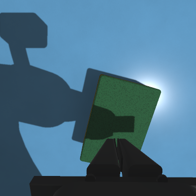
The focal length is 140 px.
Question: What is the distance between the camera and the sponge near <119, 114>?
Answer: approximately 128 millimeters

Question: Distance of the spot at <114, 96> from the lens?
Answer: approximately 125 millimeters

Question: Looking at this photo, is the spot at <136, 98> farther from the camera than the spot at <4, 52>?
Answer: no

Question: what is distance of the spot at <95, 27> to the camera
Answer: approximately 147 millimeters

Question: Report the depth value at the spot at <165, 77>.
Answer: approximately 157 millimeters

Question: Depth reading at the spot at <118, 24>?
Answer: approximately 147 millimeters

Question: How much distance separates the camera from the spot at <163, 144>?
Answer: approximately 173 millimeters

Question: What's the spatial distance between the spot at <163, 144> and the spot at <118, 24>?
Answer: approximately 152 millimeters

